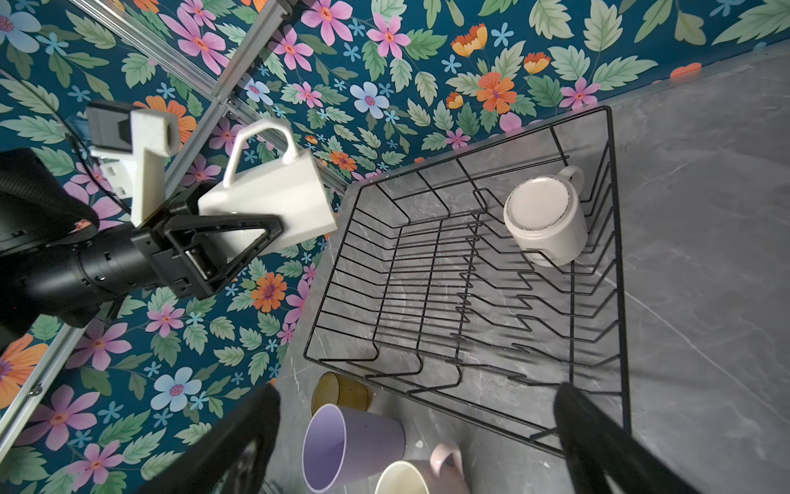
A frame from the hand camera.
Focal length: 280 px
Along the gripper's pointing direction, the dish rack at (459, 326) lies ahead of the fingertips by two hundred seventy-seven millimetres.
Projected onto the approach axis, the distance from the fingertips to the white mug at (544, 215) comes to two hundred twenty-eight millimetres.
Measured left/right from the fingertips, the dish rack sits eighty millimetres to the right.
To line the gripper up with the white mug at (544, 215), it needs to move one hundred fifty millimetres to the right.
